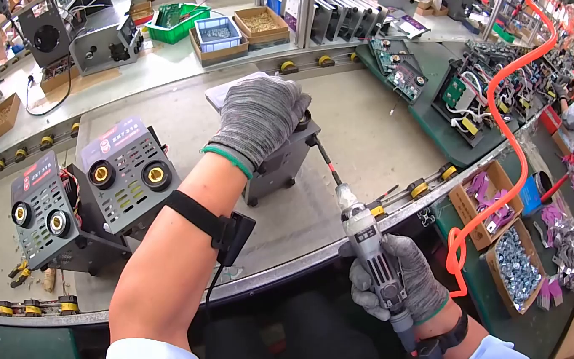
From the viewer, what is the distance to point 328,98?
2.785 ft

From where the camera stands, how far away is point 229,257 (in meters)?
0.31

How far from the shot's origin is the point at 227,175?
268mm

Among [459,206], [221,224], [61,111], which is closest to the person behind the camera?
[221,224]

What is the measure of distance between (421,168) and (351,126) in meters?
0.25

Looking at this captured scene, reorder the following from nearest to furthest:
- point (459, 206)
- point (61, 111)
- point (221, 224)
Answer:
point (221, 224) → point (459, 206) → point (61, 111)

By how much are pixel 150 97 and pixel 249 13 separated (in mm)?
526

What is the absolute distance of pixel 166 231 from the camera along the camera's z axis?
0.23 m

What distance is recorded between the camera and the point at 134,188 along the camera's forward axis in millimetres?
290

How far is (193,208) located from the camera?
0.811 ft

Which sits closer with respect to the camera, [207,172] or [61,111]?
[207,172]

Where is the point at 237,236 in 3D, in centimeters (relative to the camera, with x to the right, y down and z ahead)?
(-6.0, 7.1, 31.0)

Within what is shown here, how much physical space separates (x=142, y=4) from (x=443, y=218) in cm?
182.2

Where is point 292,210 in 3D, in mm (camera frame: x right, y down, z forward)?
(11, 62, 522)

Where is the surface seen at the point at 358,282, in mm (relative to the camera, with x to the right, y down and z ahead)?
(90, 128, 296)

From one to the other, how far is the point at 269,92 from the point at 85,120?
2.184 ft

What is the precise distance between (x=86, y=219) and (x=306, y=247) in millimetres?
392

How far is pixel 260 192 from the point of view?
0.52m

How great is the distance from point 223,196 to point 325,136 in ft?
1.74

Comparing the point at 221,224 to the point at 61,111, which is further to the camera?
the point at 61,111

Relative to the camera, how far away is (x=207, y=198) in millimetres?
255

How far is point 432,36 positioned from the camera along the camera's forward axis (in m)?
1.00
